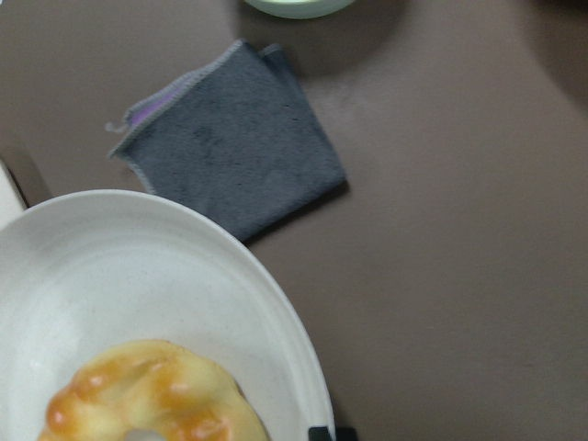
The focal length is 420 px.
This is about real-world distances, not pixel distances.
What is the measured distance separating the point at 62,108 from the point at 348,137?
229 millimetres

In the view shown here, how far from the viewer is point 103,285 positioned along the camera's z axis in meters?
0.22

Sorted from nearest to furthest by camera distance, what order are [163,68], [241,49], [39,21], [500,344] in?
[500,344] → [241,49] → [163,68] → [39,21]

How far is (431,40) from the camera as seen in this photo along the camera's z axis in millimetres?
298

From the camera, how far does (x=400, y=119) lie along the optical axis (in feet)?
0.97

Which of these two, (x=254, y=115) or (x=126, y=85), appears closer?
(x=254, y=115)

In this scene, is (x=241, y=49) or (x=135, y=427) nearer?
(x=135, y=427)

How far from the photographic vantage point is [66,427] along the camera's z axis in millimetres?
191

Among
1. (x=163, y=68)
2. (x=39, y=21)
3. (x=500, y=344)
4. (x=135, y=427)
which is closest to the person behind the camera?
(x=135, y=427)

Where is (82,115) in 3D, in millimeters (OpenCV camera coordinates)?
(-168, -82, 336)

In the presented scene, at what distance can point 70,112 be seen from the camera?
0.34 meters

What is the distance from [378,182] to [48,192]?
25.6cm

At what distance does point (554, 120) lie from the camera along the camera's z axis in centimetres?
28.1

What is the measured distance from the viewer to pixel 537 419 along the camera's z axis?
268mm

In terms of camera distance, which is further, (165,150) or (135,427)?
(165,150)

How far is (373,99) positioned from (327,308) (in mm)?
150

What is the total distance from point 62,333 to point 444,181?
0.25 meters

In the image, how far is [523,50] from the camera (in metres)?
0.29

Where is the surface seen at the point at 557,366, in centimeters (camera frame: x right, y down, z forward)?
(16.6, 9.3, 26.8)

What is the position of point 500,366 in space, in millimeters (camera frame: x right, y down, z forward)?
(132, 95, 274)

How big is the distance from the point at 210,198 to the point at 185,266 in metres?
0.10

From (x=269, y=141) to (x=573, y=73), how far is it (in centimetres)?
20.9

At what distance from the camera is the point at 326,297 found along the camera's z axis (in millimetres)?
295
